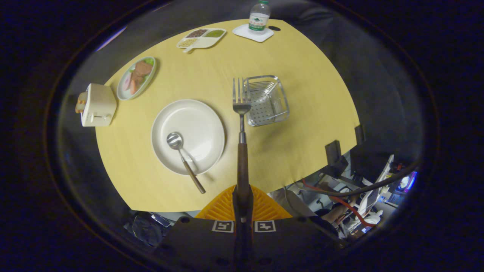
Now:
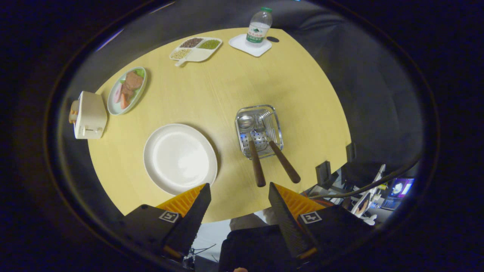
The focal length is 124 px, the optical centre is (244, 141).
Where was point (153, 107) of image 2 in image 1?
[163, 89]
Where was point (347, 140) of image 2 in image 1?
[355, 122]
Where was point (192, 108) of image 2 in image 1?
[200, 87]
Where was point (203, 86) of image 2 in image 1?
[211, 68]
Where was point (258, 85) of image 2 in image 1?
[264, 66]
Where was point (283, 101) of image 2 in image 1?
[288, 80]
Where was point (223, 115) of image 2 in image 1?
[230, 92]
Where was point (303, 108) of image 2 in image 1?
[309, 87]
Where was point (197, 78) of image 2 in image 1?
[205, 61]
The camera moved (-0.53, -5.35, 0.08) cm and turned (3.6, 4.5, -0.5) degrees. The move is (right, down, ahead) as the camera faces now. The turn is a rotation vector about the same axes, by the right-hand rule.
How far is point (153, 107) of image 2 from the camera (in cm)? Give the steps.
In image 1: (163, 89)
Lens distortion: too large to triangulate
Depth ≈ 27.9 cm
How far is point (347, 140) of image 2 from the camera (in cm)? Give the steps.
In image 1: (355, 122)
Lens distortion: too large to triangulate
Depth ≈ 35.4 cm
